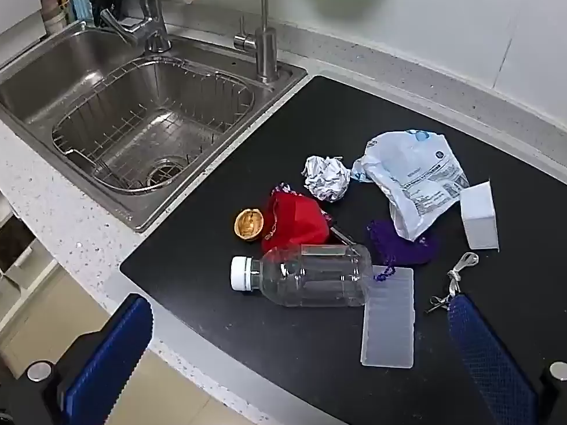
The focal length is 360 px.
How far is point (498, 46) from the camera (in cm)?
44.4
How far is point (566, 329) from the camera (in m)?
0.310
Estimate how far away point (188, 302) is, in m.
0.337
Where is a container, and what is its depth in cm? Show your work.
Pixel: (296, 275)
Opposite edges: (230, 276), (372, 275)
Span in pixels = √((372 − 230)² + (276 − 275)²) = 142 px
True span ≈ 12.8 cm
Depth = focal length × true span / span in pixels = 360 × 12.8 / 142 = 32.5 cm
